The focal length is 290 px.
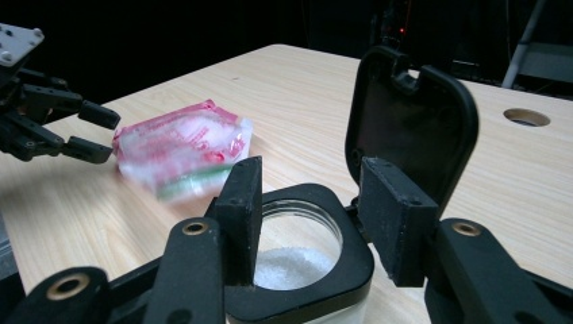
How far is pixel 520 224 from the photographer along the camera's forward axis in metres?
0.244

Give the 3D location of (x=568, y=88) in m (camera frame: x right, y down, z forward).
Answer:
(1.442, -0.379, 1.487)

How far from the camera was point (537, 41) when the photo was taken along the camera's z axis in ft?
4.192

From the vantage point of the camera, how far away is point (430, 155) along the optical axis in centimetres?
10.8

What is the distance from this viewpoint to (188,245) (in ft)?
0.210

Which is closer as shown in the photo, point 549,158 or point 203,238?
point 203,238

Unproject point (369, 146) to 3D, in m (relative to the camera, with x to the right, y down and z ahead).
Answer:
(0.044, -0.008, 0.153)

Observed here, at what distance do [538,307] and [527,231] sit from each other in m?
0.249

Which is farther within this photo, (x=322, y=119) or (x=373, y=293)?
(x=322, y=119)

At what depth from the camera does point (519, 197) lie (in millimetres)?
268

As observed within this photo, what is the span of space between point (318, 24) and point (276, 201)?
1.552m

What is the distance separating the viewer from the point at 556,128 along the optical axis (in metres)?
0.354

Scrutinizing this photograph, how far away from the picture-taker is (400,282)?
3.07 inches

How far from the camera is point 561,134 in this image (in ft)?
1.125

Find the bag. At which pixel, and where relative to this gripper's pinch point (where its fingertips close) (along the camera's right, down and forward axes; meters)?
[183,147], offset (-0.121, -0.025, 0.209)

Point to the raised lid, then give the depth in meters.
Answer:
[412, 115], 0.114 meters

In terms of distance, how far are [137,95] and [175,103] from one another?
0.098 metres

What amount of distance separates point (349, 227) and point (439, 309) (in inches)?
3.35

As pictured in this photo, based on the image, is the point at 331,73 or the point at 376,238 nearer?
the point at 376,238
